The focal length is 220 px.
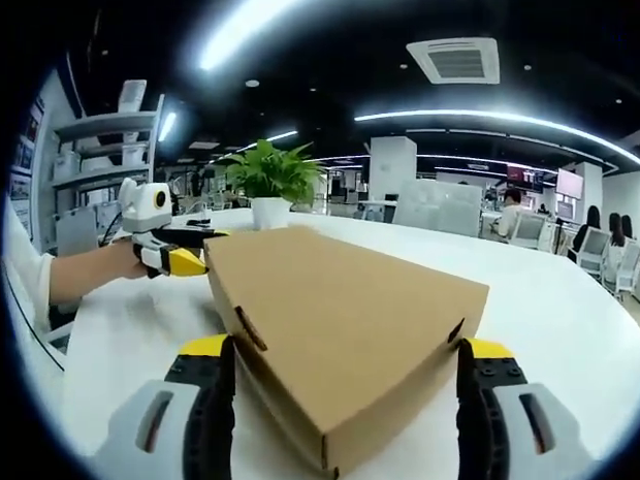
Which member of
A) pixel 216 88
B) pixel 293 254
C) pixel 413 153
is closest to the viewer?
pixel 293 254

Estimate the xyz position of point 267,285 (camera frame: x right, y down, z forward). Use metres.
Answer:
(-0.034, 0.029, 0.134)

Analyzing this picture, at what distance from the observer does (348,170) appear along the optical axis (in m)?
5.258

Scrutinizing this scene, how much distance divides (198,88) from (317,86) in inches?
74.24

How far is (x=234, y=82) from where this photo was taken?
2.407m

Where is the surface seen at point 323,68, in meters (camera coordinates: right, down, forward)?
(-0.006, -2.269, 2.214)

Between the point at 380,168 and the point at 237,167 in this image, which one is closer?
the point at 237,167

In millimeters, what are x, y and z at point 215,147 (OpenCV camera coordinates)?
(-2914, -2534, 5074)

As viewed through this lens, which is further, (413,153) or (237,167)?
(413,153)

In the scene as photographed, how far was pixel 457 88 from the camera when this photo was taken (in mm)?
1986

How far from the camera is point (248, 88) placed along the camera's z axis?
2.655m

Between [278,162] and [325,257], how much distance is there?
59.7 cm

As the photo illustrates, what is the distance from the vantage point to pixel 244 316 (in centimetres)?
10.2

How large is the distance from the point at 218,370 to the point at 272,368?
0.091 feet

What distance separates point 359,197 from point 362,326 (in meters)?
5.282

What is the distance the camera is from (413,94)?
2.546 m

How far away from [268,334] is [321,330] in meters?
0.023

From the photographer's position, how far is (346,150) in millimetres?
5115

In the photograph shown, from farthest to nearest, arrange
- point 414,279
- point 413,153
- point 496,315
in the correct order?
point 413,153 > point 496,315 > point 414,279

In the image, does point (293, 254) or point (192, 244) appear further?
point (192, 244)

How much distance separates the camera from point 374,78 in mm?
2333

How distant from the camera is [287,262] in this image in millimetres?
173

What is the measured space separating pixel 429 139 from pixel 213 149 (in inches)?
225.22
